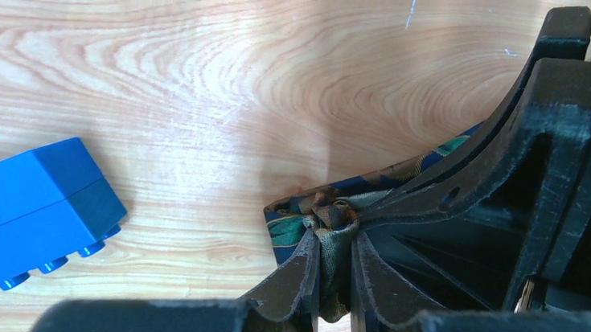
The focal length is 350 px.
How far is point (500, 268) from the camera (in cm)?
11.6
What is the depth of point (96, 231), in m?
0.132
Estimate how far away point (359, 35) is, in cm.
15.5
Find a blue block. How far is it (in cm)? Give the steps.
Location: (47, 173)
Endpoints: (28, 151), (50, 204)
Size in pixels = √((50 - 28)² + (204 - 151)²) = 57 px
Actual size ≈ 1.9 cm
Distance = focal length · actual size / size in pixels = 350 · 1.9 / 57 = 11.7 cm
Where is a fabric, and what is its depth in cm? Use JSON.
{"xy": [321, 209], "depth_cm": 13.5}
